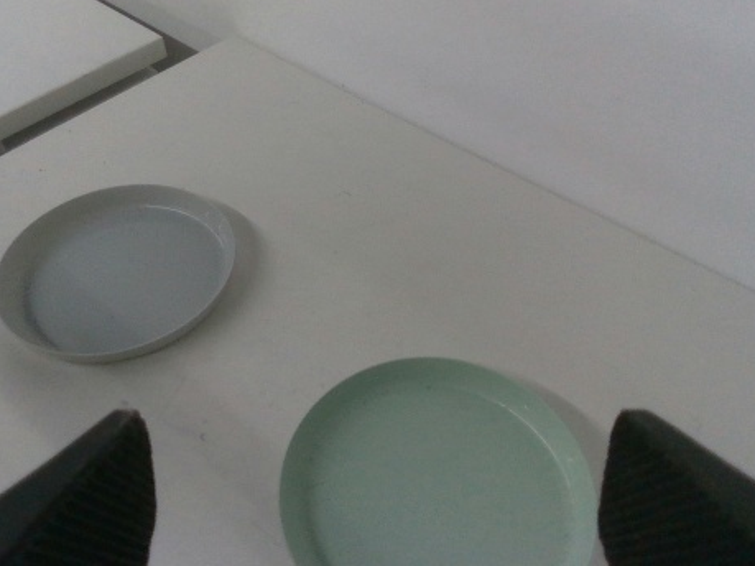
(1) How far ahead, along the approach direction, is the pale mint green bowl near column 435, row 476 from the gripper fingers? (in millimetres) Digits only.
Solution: 305
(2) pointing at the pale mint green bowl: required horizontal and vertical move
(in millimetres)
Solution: right by 54, down by 221
